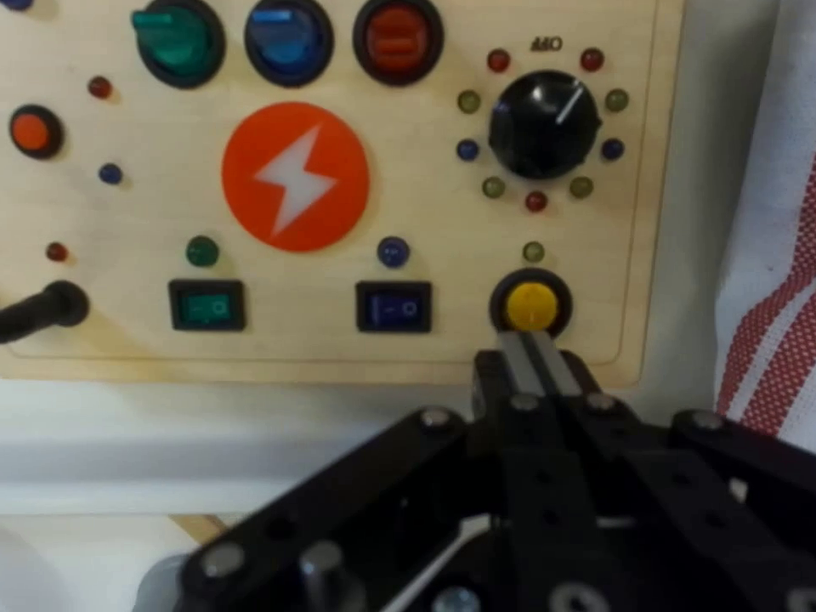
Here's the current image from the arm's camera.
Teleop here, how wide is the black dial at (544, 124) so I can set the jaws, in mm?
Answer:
26 mm
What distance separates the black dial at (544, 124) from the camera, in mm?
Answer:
150 mm
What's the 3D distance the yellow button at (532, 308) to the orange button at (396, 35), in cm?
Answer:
7.9 cm
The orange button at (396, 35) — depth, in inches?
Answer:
5.9 in
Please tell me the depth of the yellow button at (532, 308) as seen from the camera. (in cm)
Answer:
17.2 cm
